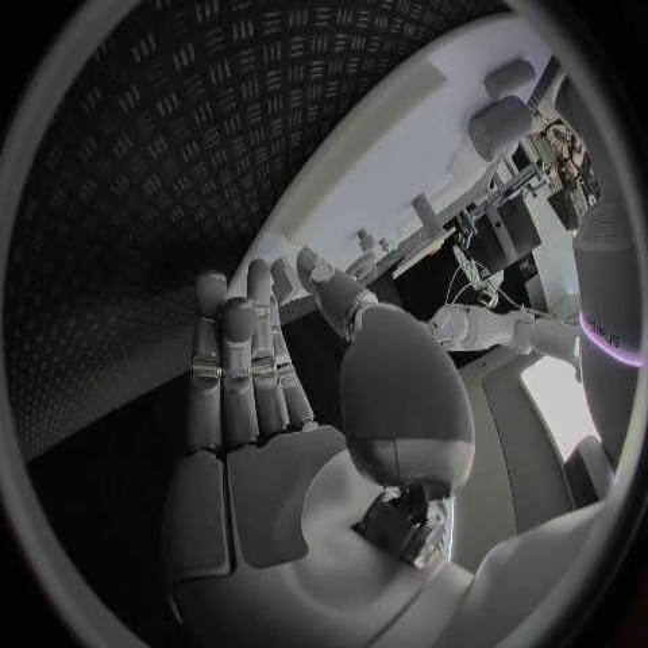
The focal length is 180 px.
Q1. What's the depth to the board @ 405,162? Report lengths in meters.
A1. about 0.089 m

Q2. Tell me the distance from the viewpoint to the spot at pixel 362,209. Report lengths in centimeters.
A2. about 11.5 cm

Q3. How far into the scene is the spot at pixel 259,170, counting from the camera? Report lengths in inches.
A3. about 2.8 in

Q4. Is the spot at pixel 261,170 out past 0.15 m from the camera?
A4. no

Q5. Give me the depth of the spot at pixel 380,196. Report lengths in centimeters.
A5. about 11.1 cm

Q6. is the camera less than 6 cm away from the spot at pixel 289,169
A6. no

